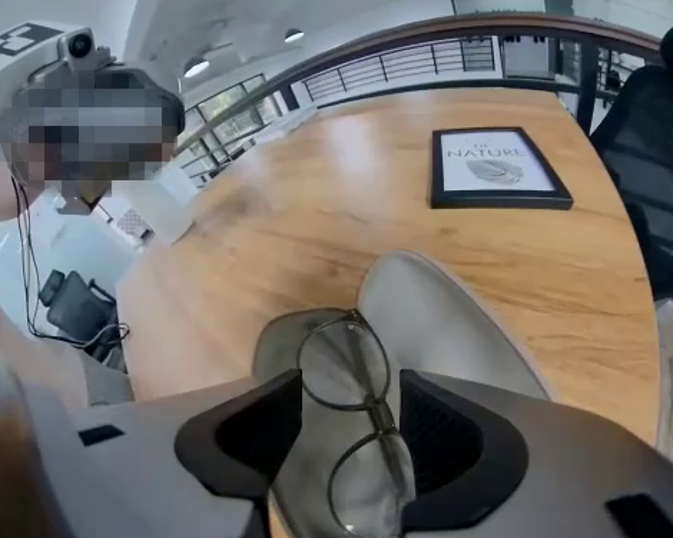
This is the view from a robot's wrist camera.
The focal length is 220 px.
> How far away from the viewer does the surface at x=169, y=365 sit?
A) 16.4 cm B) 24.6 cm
B) 24.6 cm
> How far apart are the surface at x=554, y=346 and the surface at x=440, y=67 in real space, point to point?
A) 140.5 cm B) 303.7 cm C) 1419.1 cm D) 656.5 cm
D) 656.5 cm
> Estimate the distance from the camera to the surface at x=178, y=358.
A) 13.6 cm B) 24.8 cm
B) 24.8 cm
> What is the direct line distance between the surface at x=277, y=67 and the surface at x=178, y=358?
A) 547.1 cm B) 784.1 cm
B) 784.1 cm
